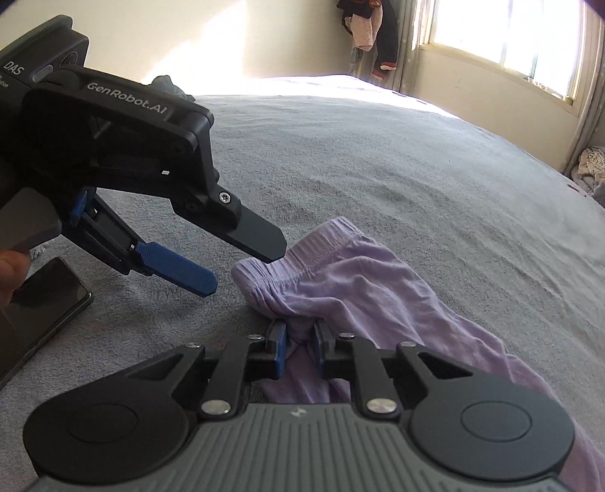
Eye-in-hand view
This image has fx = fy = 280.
Operator: Which is nearer in depth, the garment at pixel (362, 280) or the point at (452, 187)?
Robot: garment at pixel (362, 280)
Operator: What's the depth to the point at (303, 321)? [mm]
Robot: 143
Operator: How far is the point at (264, 148) from where the picture was taken? [mm]
Robot: 397
Operator: Of the point at (406, 315) and the point at (196, 247), which has the smaller depth?
Robot: point at (406, 315)
Operator: Of the point at (121, 87) and the point at (257, 180), which one is farther from the camera?
Robot: point at (257, 180)
Operator: What's the spatial distance between the garment at pixel (362, 280) and the point at (303, 321)? [mm]
Robot: 49
